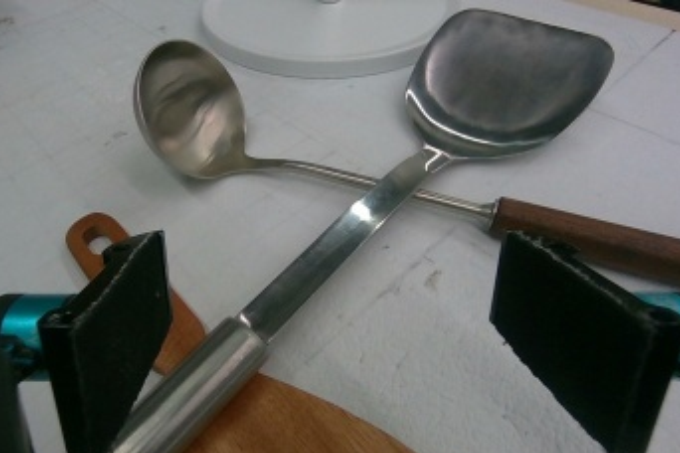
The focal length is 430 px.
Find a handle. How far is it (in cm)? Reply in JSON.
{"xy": [639, 253], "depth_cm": 16.9}
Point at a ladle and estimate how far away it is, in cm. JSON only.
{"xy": [187, 102], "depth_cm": 21.9}
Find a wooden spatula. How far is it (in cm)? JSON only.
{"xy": [281, 432], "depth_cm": 14.1}
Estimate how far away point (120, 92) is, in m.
0.297
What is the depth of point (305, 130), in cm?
25.5
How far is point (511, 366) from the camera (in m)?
0.157
